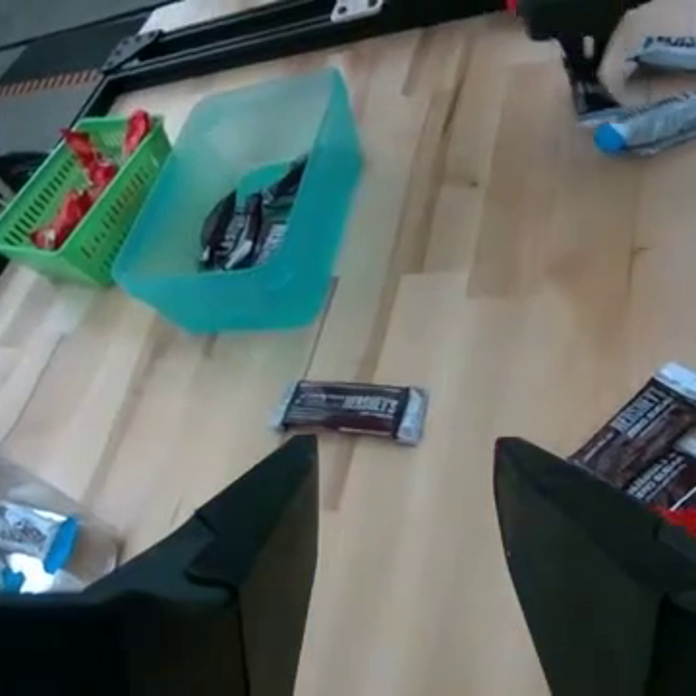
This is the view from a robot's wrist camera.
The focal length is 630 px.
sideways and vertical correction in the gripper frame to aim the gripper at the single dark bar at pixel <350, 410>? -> The gripper should go 1.1 centimetres left and 8.9 centimetres down.
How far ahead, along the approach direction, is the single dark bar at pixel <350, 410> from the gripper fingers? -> About 21.1 centimetres along the axis.
